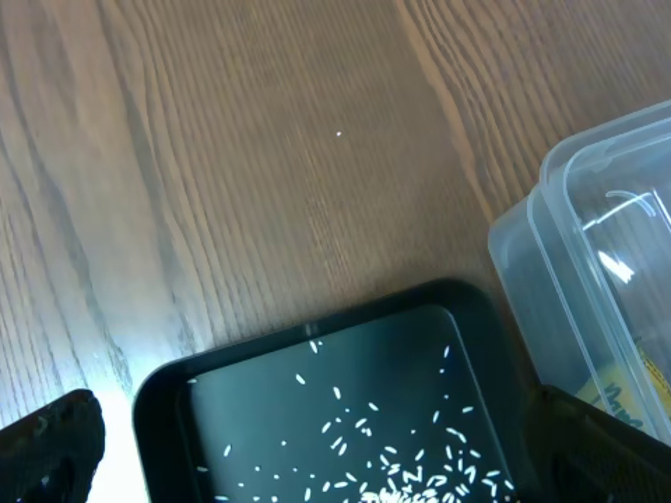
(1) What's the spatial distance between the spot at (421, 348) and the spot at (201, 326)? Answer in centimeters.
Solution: 13
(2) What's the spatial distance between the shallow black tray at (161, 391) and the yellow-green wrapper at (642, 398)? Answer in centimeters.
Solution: 22
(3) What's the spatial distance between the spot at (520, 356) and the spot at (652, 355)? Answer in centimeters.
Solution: 8
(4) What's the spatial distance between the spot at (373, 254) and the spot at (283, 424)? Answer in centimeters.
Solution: 11
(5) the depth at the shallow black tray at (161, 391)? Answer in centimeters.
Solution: 24
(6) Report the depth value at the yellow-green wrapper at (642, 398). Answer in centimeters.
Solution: 17
